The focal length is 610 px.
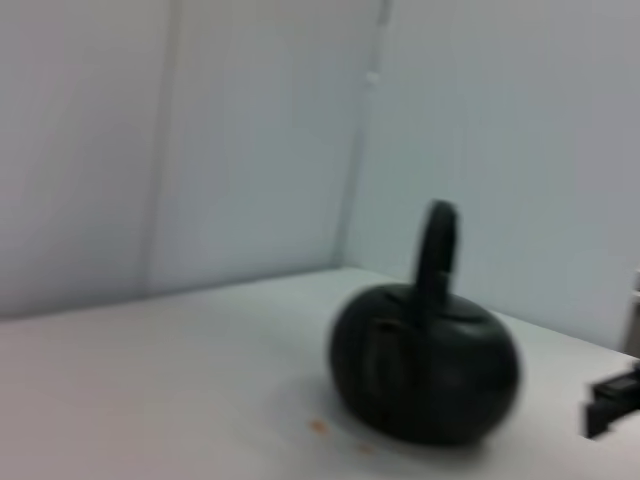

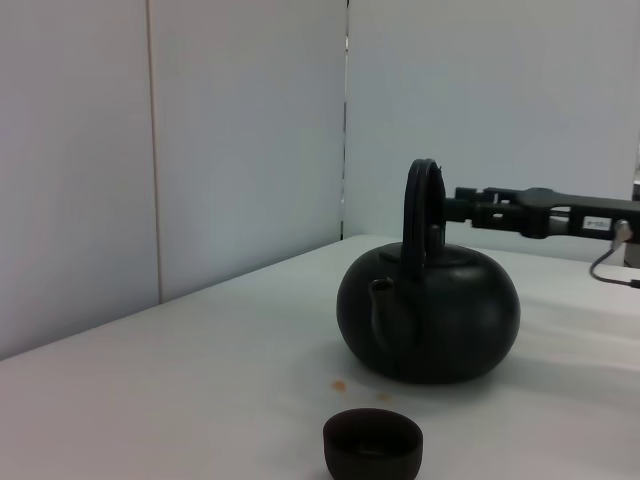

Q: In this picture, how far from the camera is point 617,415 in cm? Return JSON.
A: {"estimate_cm": 39.6}
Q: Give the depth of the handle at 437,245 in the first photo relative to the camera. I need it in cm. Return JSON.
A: {"estimate_cm": 38.3}
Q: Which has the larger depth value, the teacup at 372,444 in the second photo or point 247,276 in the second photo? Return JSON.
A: {"estimate": "point 247,276 in the second photo"}
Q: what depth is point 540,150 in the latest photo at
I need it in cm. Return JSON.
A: {"estimate_cm": 79.8}
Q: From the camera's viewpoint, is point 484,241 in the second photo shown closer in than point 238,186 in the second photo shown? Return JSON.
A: {"estimate": false}
